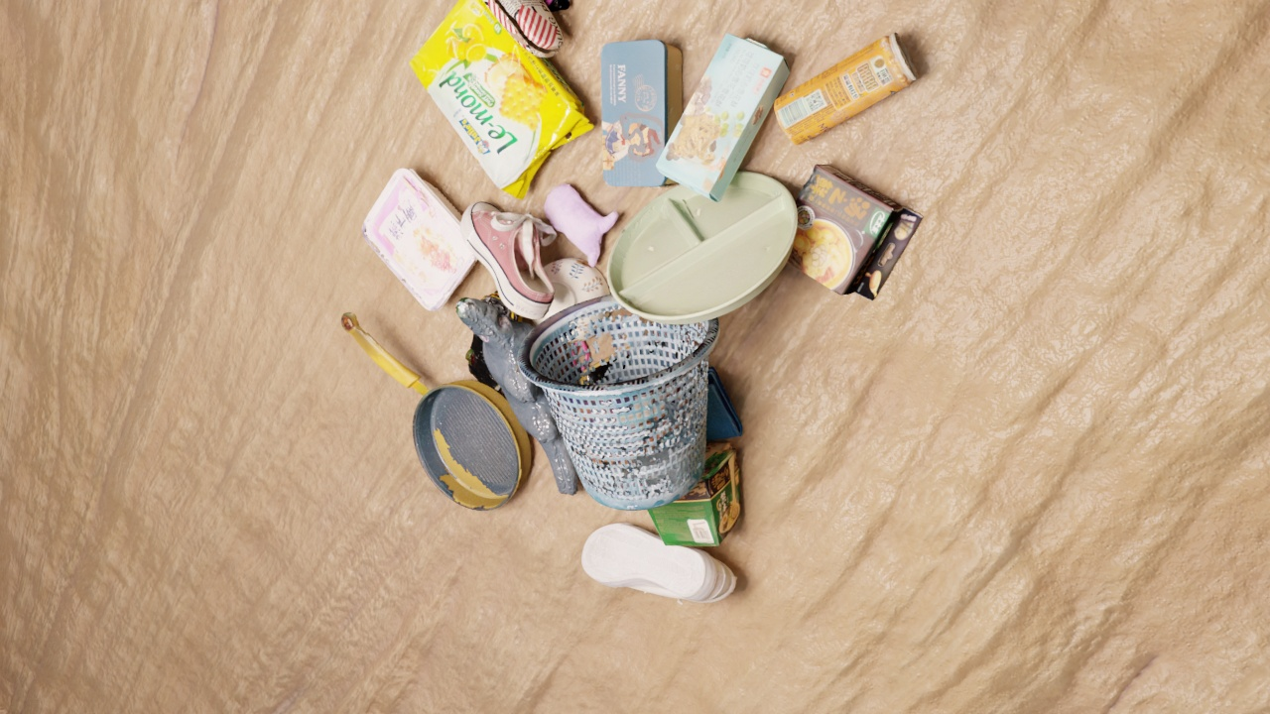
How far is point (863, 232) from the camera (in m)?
1.00
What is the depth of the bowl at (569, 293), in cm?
119.6
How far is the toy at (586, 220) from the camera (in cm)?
118.0
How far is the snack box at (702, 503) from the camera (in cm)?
115.3
